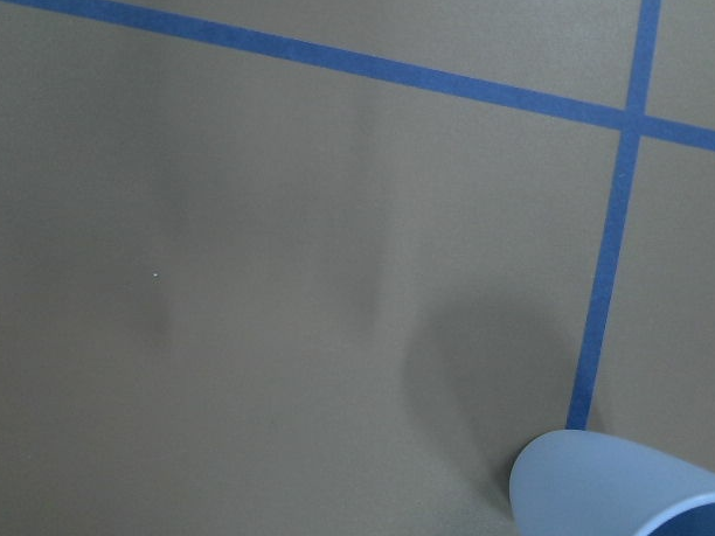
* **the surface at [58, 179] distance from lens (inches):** 9.6
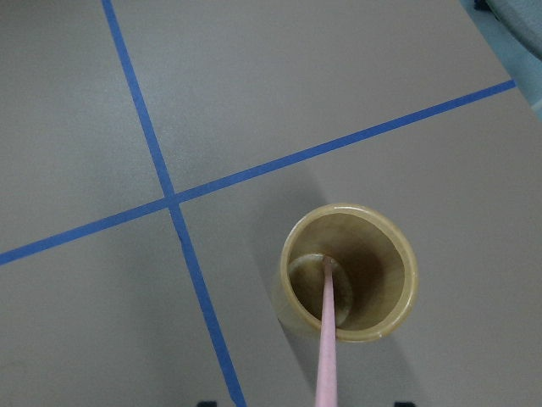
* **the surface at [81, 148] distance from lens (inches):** 15.0
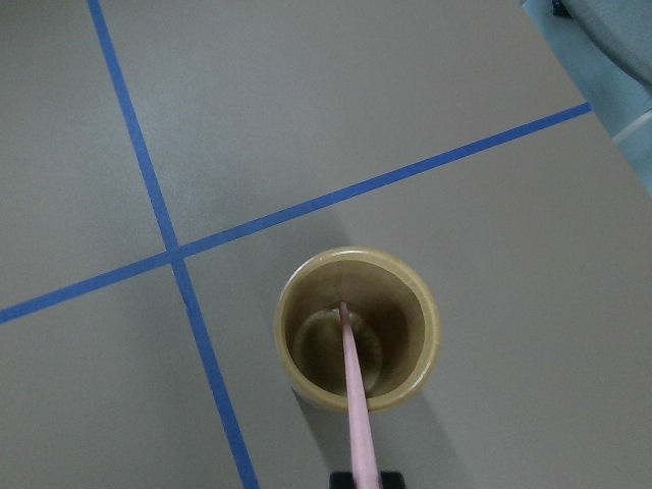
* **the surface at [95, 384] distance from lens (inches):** 13.0
